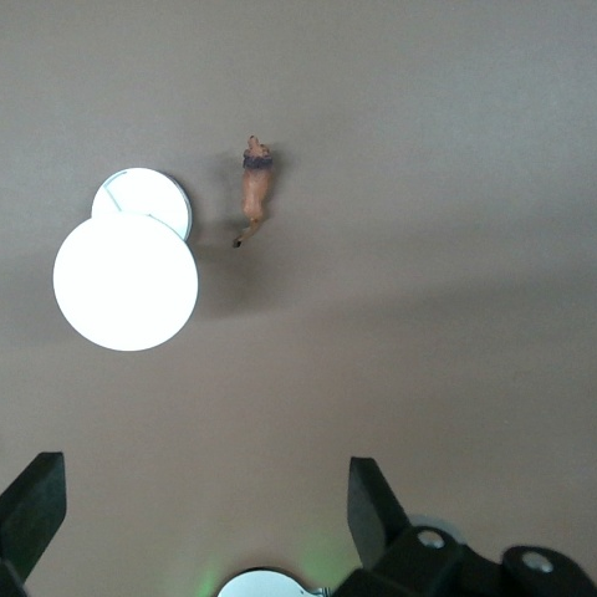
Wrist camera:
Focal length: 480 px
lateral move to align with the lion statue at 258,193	right by 0.03 m
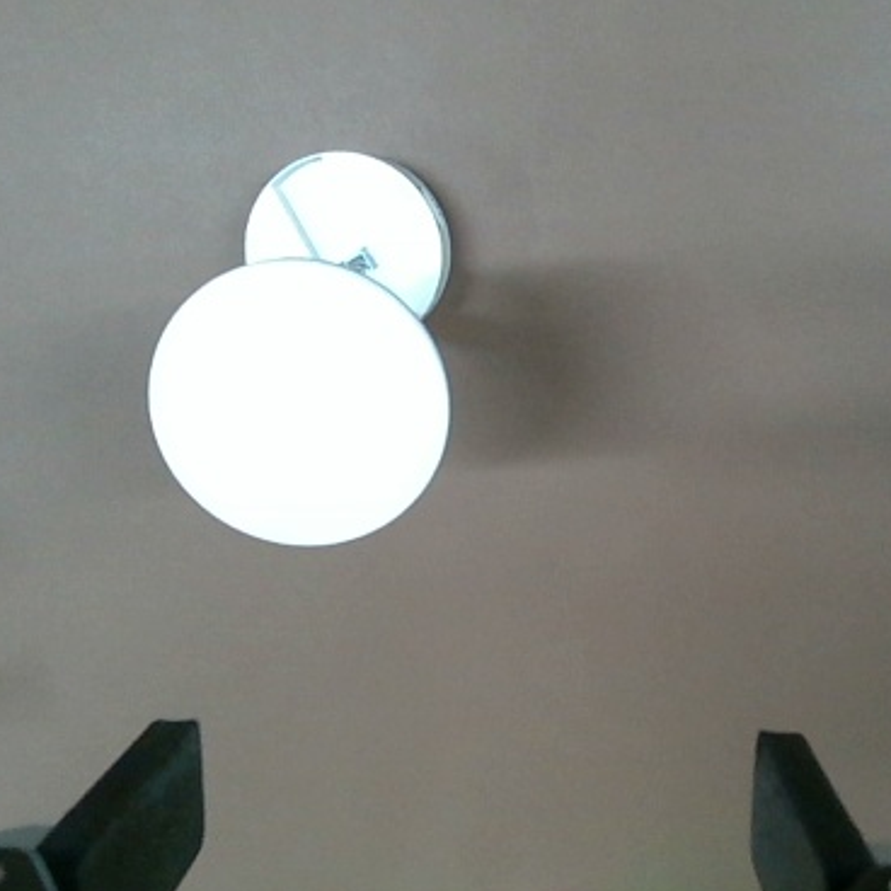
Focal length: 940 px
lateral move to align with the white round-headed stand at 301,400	left by 0.08 m
